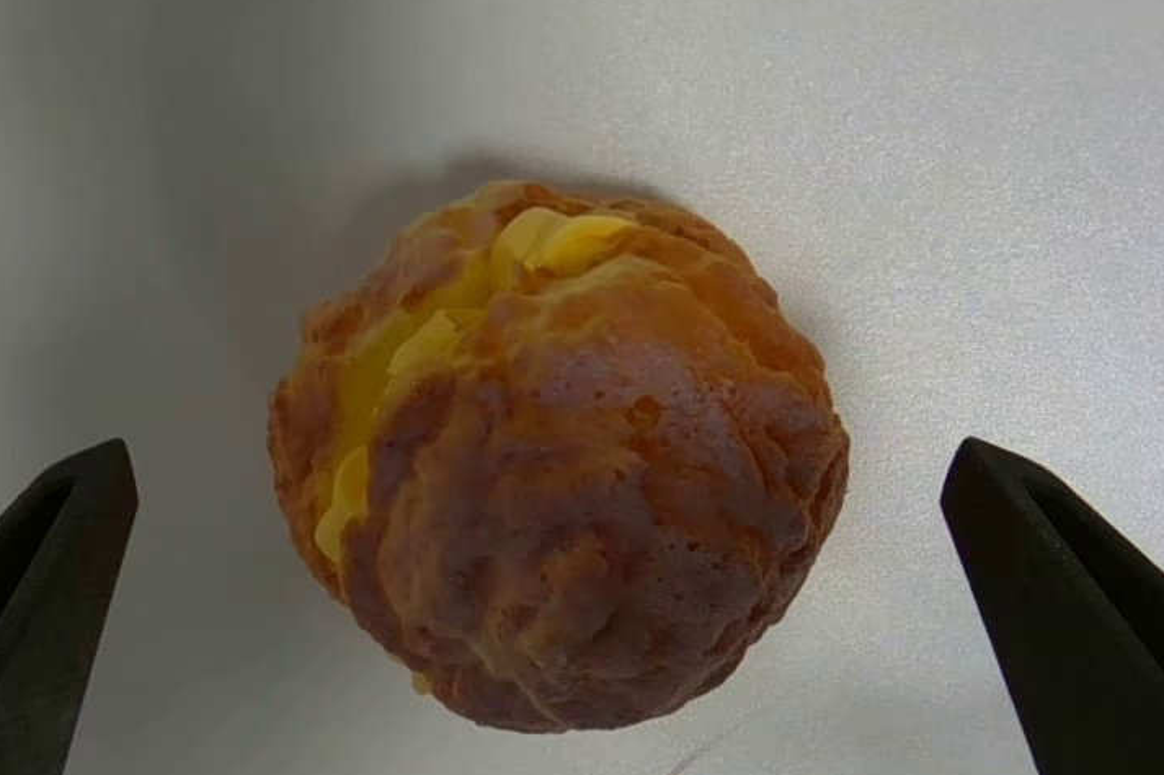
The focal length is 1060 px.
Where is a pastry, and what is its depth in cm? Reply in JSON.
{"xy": [567, 464], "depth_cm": 11.6}
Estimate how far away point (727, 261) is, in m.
0.128
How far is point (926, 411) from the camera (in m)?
0.167
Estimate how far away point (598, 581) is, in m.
0.115
